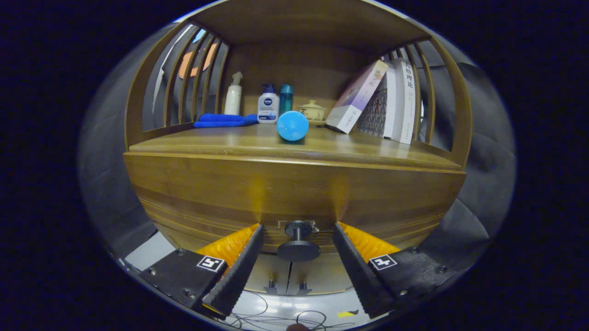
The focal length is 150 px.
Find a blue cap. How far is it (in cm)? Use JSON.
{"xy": [285, 88], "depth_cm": 36.3}
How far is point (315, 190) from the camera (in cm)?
11.6
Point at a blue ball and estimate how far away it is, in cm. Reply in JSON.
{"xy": [293, 123], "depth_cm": 12.8}
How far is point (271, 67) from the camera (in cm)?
35.6
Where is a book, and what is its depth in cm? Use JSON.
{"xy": [352, 101], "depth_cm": 25.2}
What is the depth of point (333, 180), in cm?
11.2
